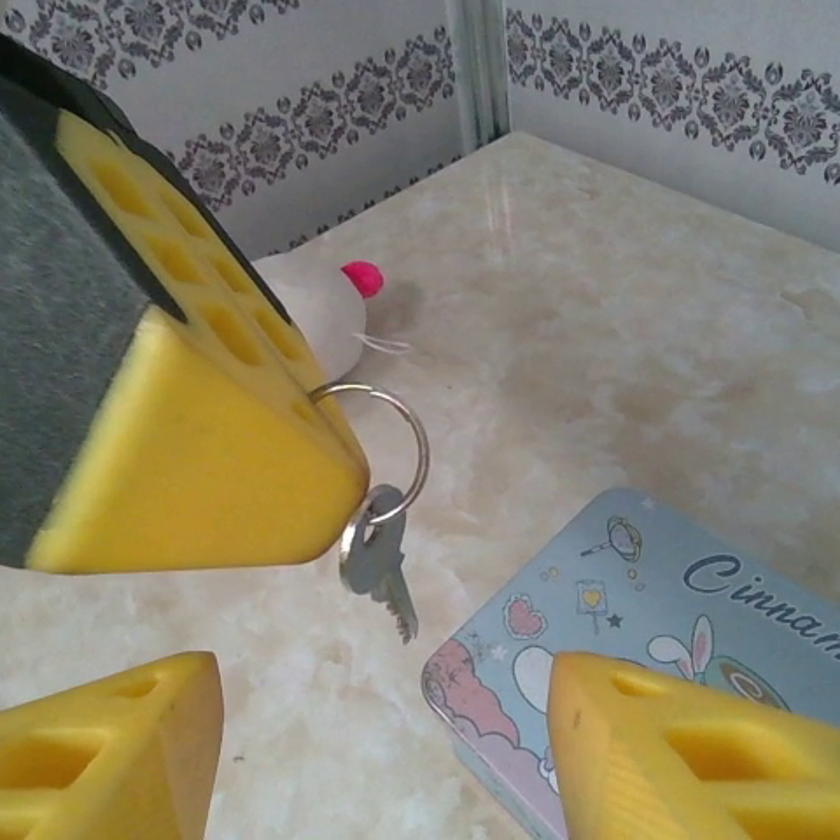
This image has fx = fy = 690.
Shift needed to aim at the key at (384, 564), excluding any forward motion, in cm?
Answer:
Left 0.0 cm / up 0.8 cm
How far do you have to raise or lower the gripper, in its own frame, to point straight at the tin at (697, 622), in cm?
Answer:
Down 10.5 cm
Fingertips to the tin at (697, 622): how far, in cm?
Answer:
Approx. 20.5 cm
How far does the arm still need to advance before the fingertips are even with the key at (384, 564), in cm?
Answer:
Approx. 1.7 cm
